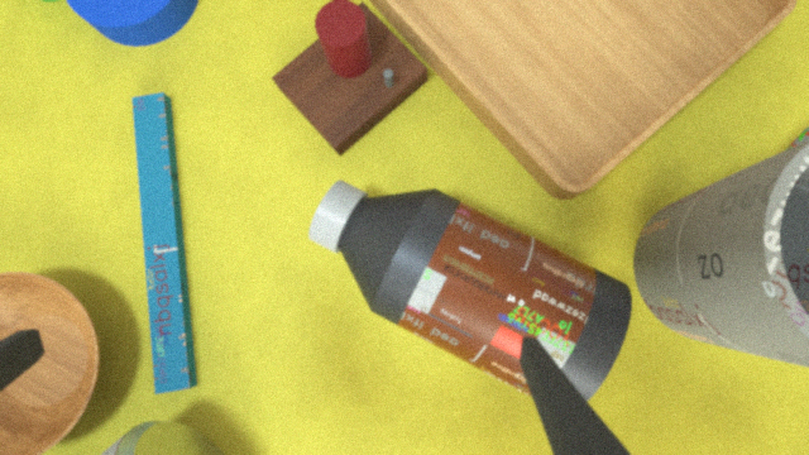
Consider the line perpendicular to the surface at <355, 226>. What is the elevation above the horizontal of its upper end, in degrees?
55°

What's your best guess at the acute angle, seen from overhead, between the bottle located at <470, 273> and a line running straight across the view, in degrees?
27°

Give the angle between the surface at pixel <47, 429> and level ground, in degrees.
47°

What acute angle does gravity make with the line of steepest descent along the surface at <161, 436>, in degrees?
0°

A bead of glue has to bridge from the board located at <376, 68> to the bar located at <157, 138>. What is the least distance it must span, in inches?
2 inches

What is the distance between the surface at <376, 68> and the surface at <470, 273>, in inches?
5 inches

